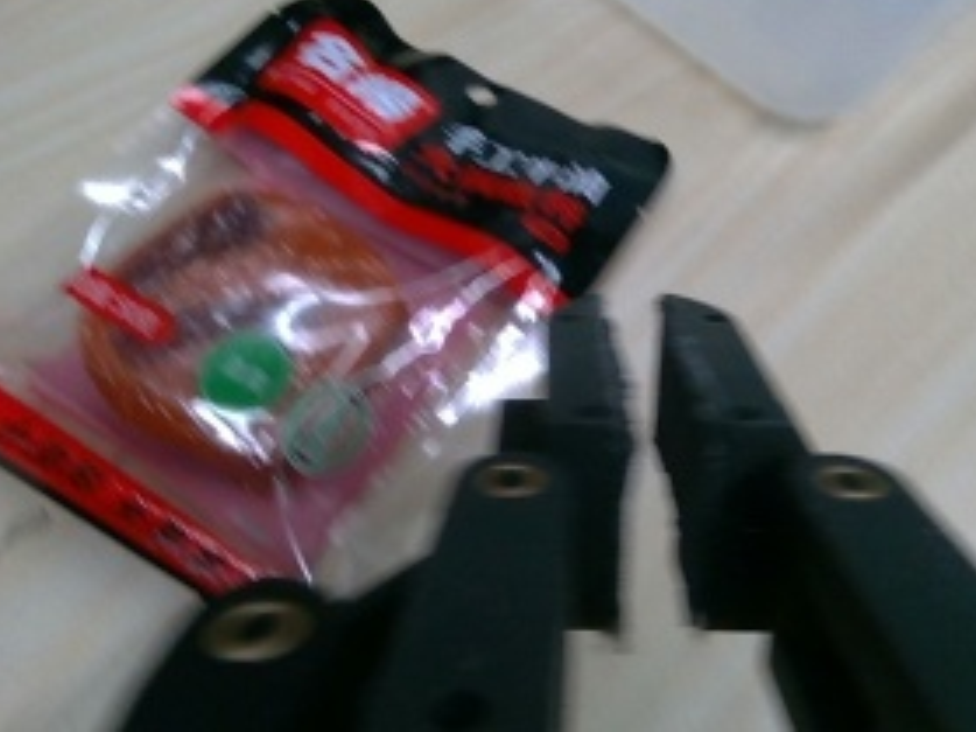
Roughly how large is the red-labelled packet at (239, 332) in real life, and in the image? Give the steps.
Physical span ≈ 13.8 cm
Edges: (48, 490), (524, 99)
Apparent span = √((524 − 48)² + (490 − 99)²) = 616 px
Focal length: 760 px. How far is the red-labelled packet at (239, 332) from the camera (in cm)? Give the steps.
Distance = focal length × physical span / apparent span = 760 × 13.8 / 616 = 17.0 cm
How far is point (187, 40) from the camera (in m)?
0.217
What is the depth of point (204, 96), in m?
0.190
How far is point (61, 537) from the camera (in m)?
0.152
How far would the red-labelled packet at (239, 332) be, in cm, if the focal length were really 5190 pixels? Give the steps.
Distance = focal length × physical span / apparent span = 5190 × 13.8 / 616 = 116.3 cm
